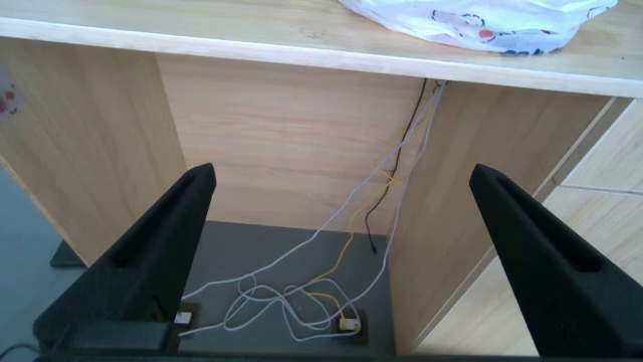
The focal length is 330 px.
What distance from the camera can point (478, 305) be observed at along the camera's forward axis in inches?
27.75

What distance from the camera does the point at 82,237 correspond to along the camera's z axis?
670mm

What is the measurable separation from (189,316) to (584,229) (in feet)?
3.559

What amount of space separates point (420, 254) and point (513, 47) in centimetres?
67.2

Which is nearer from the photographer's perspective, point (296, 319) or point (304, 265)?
point (296, 319)

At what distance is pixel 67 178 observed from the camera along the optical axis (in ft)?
1.989

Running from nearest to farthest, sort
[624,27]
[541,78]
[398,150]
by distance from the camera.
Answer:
[541,78], [624,27], [398,150]

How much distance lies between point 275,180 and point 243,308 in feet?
1.469

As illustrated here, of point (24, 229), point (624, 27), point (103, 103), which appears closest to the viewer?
point (624, 27)

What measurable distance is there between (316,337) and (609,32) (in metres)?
1.030

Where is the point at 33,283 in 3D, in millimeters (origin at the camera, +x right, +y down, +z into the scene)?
(-975, 318, 1113)

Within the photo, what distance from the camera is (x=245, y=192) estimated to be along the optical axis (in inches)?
47.70

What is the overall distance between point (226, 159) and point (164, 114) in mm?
240

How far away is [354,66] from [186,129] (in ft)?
2.728

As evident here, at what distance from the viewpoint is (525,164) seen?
50.7 centimetres

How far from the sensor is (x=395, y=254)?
1.167 metres

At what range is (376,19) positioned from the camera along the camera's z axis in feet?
1.201

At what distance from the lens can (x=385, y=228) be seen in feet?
4.269

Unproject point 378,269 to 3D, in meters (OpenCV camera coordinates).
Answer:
(0.214, 0.304, 1.234)

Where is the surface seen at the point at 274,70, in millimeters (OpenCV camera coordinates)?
(-122, -312, 870)

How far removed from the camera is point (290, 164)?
3.616ft

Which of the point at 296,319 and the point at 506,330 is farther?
the point at 296,319
